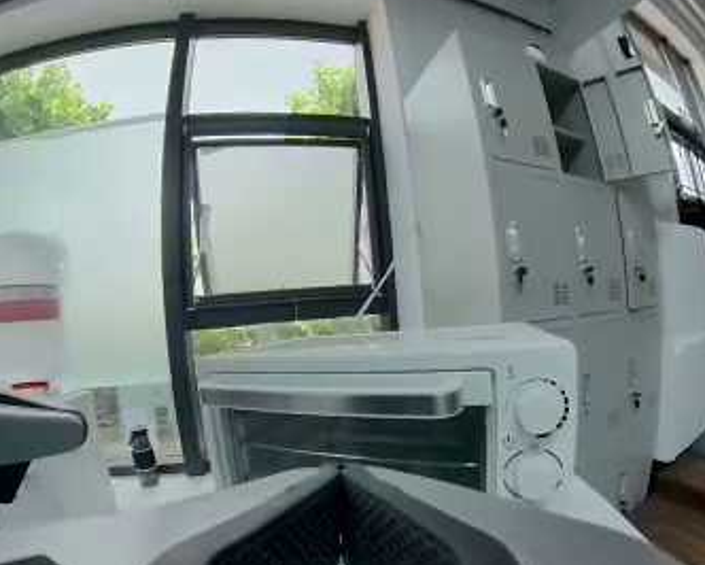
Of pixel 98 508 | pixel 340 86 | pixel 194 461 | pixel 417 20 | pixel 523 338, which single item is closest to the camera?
pixel 523 338

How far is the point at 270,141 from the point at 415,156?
691 millimetres

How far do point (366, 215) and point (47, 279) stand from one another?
1.276m

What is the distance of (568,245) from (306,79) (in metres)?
1.432

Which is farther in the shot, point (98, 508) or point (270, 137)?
point (270, 137)

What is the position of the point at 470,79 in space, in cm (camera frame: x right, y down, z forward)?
(33.7, -58.4, 82.2)

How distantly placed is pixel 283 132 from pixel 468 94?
86.5cm

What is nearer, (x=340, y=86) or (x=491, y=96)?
(x=491, y=96)

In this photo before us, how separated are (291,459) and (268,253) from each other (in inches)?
45.88

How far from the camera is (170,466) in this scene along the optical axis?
1118 millimetres

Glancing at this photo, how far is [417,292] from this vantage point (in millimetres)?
1209

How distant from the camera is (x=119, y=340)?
3.805ft

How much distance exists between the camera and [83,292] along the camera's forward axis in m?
1.130

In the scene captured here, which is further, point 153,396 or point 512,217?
point 153,396

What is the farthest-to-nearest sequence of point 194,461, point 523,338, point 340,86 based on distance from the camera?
point 340,86 > point 194,461 > point 523,338

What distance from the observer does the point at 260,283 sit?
141.2cm

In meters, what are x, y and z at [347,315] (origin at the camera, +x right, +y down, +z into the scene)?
(-0.022, 0.142, 1.372)

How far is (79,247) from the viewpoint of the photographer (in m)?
1.137

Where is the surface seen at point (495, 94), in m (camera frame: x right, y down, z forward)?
(0.420, -0.556, 0.840)

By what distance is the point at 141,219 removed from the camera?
1.215 m

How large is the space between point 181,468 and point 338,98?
1.901 m

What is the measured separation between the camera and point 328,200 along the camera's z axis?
59.95 inches

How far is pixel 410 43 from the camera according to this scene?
129.2cm
